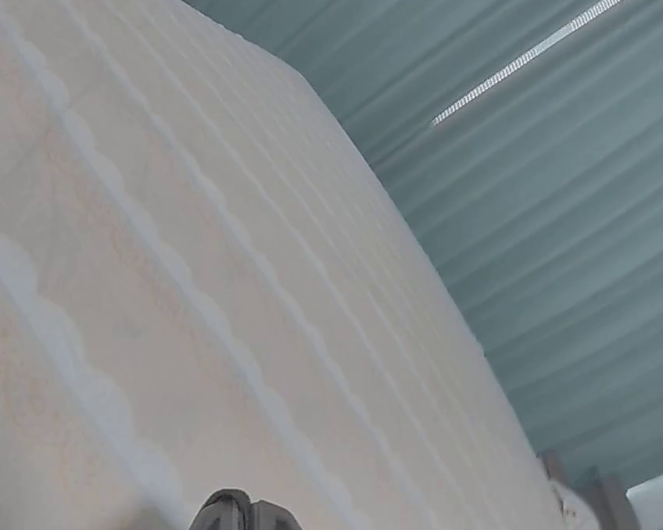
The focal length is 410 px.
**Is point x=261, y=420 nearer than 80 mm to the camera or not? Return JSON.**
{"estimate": false}

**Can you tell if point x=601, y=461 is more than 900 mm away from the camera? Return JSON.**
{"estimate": true}

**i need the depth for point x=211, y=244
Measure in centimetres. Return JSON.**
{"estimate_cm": 22.5}

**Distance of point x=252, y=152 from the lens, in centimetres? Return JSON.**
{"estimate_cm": 37.5}

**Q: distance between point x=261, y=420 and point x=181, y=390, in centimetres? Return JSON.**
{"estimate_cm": 4.7}

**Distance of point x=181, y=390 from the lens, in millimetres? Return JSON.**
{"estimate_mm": 147}

